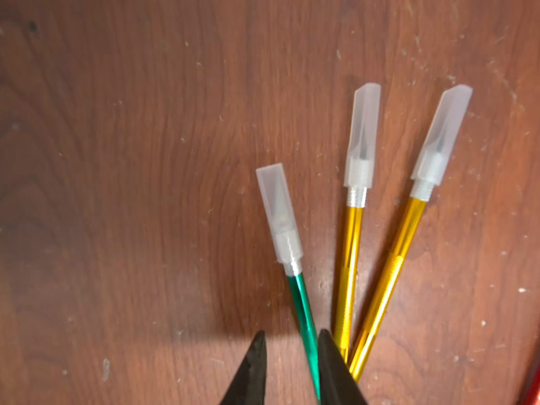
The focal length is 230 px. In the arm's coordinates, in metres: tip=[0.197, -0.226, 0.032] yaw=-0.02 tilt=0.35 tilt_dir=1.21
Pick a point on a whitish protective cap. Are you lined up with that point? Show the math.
Whitish protective cap: at (276, 206)
Spot straight below the gripper: (289, 309)
Offset right in the picture ≈ -0.006 m
Offset up in the picture ≈ 0.050 m
Picture right, in the arm's axes = (cos(yaw), sin(yaw)) = (cos(-0.02), sin(-0.02)) = (1.000, -0.020)
Picture up, in the arm's axes = (-sin(yaw), cos(yaw)) = (0.020, 1.000)
Move = offset right × picture right + offset up × picture up = -0.006 × (1.000, -0.020) + 0.050 × (0.020, 1.000) = (-0.005, 0.050) m
Target = tip + move = (0.197, -0.226) + (-0.005, 0.050) = (0.192, -0.176) m
Length of the move = √((-0.005)² + 0.050²) = 0.050 m
Lined up (within 0.02 m)? 0.050 ≥ 0.02, so no
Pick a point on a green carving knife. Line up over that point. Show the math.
Green carving knife: at (302, 308)
Spot straight below the gripper: (289, 309)
Offset right in the picture ≈ 0.006 m
Offset up in the picture ≈ 0.003 m
Picture right, in the arm's axes = (cos(yaw), sin(yaw)) = (cos(-0.02), sin(-0.02)) = (1.000, -0.020)
Picture up, in the arm's axes = (-sin(yaw), cos(yaw)) = (0.020, 1.000)
Move = offset right × picture right + offset up × picture up = 0.006 × (1.000, -0.020) + 0.003 × (0.020, 1.000) = (0.006, 0.003) m
Target = tip + move = (0.197, -0.226) + (0.006, 0.003) = (0.203, -0.223) m
Length of the move = √(0.006² + 0.003²) = 0.007 m
Lined up before moving (within 0.02 m)? 0.007 < 0.02, so yes
